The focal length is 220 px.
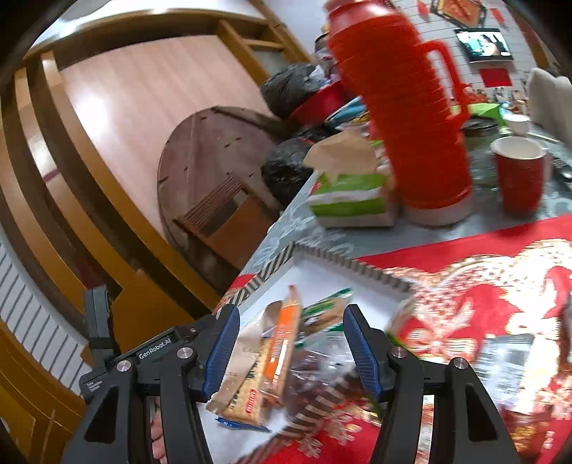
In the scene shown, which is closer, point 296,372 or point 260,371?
point 296,372

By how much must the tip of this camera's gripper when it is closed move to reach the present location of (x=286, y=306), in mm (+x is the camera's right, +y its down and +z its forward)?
(-2, 19, 94)

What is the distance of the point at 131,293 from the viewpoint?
0.575 metres

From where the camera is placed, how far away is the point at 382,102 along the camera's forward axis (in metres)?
0.197

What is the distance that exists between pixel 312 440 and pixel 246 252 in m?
0.762

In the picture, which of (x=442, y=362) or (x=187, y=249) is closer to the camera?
(x=442, y=362)

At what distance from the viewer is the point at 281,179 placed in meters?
0.881

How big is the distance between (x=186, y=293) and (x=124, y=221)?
0.367 metres

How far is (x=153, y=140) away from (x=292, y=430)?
1156mm

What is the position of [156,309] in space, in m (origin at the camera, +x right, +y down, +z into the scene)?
(-0.439, 0.191, 0.629)

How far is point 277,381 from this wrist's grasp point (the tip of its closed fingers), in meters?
0.080

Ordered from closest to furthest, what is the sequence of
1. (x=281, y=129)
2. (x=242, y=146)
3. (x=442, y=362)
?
(x=442, y=362)
(x=242, y=146)
(x=281, y=129)

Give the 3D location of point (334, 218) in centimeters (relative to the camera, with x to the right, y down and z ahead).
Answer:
(8.0, -6.0, 37.4)

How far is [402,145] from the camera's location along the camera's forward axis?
22.3 centimetres

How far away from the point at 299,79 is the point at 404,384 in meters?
1.368

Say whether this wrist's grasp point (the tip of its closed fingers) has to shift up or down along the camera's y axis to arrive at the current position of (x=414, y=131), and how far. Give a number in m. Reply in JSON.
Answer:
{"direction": "up", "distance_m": 0.179}

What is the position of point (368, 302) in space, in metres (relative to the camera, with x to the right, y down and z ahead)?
(0.089, 0.055, 0.228)

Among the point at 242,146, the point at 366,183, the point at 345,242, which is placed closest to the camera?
the point at 366,183

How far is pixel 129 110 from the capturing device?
2.302 ft

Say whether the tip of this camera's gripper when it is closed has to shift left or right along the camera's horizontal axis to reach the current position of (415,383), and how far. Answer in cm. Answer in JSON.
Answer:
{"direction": "right", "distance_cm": 4.2}

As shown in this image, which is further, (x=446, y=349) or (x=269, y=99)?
(x=269, y=99)

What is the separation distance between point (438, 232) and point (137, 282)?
0.789 meters

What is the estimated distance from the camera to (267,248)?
1.640ft

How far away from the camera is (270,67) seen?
5.159 feet

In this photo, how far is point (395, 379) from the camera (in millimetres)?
62

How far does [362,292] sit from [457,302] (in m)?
0.112

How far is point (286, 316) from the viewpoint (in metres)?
0.213
